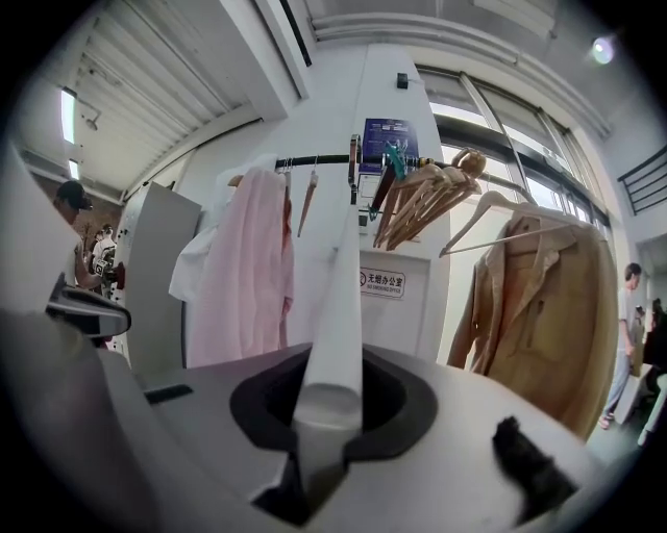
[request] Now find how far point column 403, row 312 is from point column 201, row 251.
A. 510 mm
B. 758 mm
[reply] B.
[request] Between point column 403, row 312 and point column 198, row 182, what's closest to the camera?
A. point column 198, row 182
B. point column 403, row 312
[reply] B.
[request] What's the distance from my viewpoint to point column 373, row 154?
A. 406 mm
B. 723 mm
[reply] B.
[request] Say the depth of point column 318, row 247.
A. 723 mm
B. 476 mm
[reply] A.
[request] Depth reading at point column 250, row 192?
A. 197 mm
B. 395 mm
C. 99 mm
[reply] A.
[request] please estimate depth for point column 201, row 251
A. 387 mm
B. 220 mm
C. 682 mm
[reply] A.
